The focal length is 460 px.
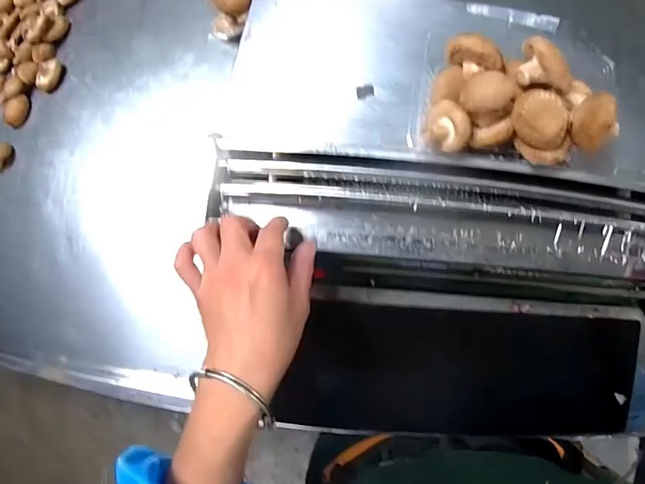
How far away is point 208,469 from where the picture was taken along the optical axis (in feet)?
0.88

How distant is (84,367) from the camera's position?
57.8 cm

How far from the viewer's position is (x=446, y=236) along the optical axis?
376 millimetres

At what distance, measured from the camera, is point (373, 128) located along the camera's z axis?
15.62 inches

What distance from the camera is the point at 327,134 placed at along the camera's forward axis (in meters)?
0.40

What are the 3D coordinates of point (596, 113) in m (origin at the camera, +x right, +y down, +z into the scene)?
(0.206, -0.106, 0.302)

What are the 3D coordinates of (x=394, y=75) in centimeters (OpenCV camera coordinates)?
(6.1, -15.4, 40.3)

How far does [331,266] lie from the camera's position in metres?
0.42

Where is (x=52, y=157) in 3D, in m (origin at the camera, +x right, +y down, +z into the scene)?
(-0.460, -0.145, 0.662)

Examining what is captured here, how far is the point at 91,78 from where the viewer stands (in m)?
0.66

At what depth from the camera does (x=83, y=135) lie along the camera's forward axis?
0.65 m

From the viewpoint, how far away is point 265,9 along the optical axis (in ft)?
1.41
